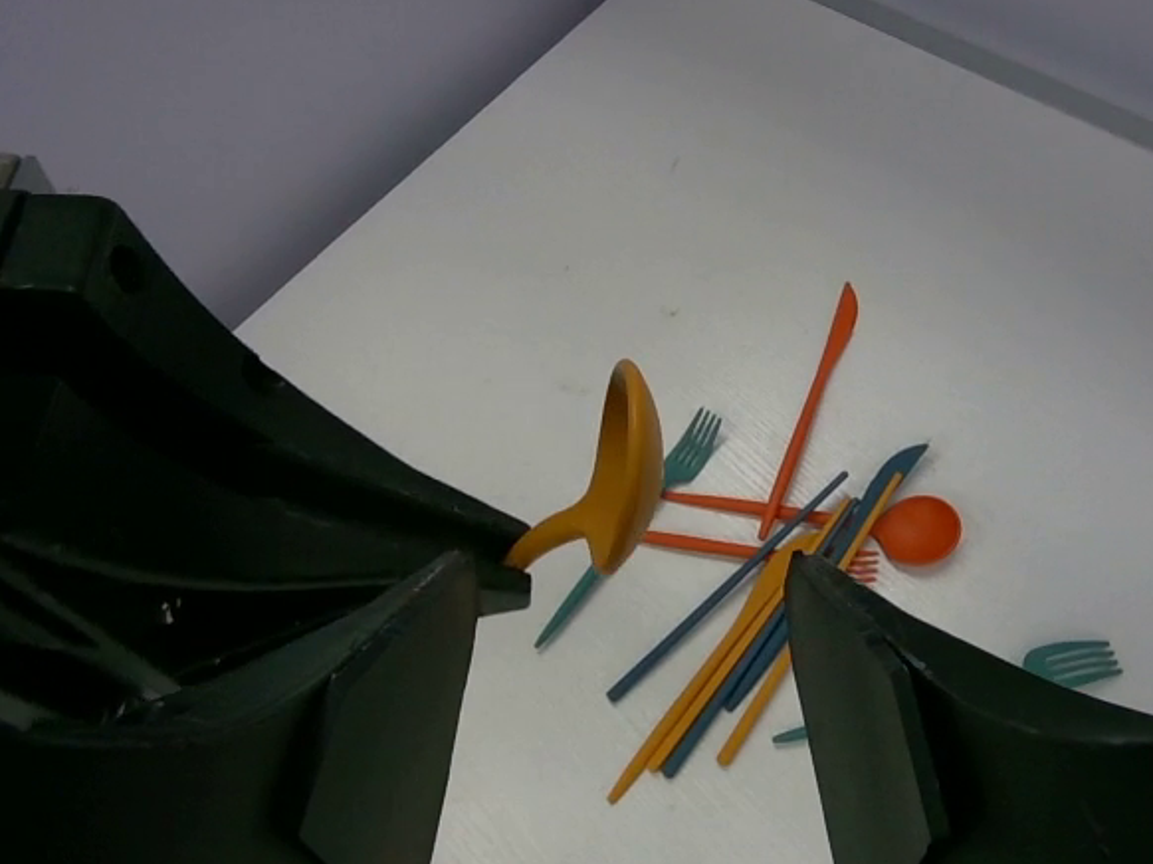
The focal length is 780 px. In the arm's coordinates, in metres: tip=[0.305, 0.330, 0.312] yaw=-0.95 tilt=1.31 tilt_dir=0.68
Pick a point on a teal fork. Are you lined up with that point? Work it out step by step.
Teal fork: pixel (698, 442)
Going straight down, the gripper lands at: (768, 742)
Offset right in the picture ~ -0.030 m
Offset up in the picture ~ 0.181 m
Picture right, in the arm's axes = (cos(yaw), sin(yaw)) = (cos(-0.95), sin(-0.95)) = (0.582, -0.813)
Picture up, in the arm's axes = (-sin(yaw), cos(yaw)) = (0.813, 0.582)
Move = offset right * picture right + offset up * picture up = -0.030 * (0.582, -0.813) + 0.181 * (0.813, 0.582) = (0.130, 0.130) m
Target = tip + move = (0.305, 0.330) + (0.130, 0.130) = (0.435, 0.460) m
Distance to move = sqrt(0.130**2 + 0.130**2) = 0.184 m
Lined up (within 0.02 m)? 0.184 >= 0.02, so no
